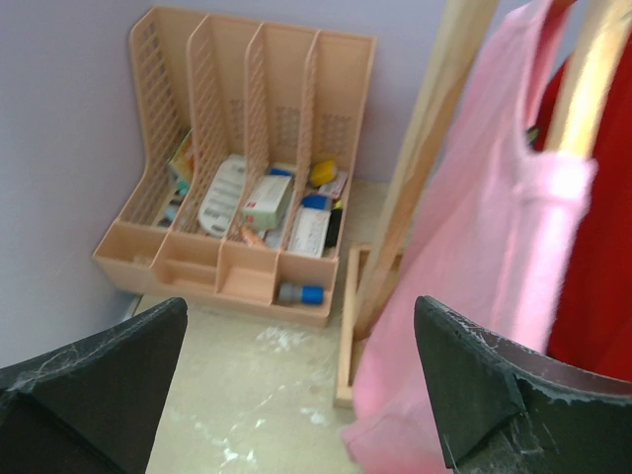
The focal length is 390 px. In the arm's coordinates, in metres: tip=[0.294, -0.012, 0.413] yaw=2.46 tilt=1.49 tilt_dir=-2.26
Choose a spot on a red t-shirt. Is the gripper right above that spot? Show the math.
Red t-shirt: pixel (591, 336)
Going straight down, the gripper lands at: (295, 462)
Error right in the picture ≈ 0.307 m
Error up in the picture ≈ 0.093 m
Picture right, in the arm's axes = (cos(yaw), sin(yaw)) = (cos(2.46), sin(2.46)) = (-0.777, 0.630)
Picture up, in the arm's axes = (-sin(yaw), cos(yaw)) = (-0.630, -0.777)
Move = error right × picture right + error up × picture up = 0.307 × (-0.777, 0.630) + 0.093 × (-0.630, -0.777) = (-0.297, 0.121) m
Goal = tip + move = (0.294, -0.012) + (-0.297, 0.121) = (-0.003, 0.109) m
Distance to move = √((-0.297)² + 0.121²) = 0.321 m
Lined up (within 0.02 m)? 0.321 ≥ 0.02, so no
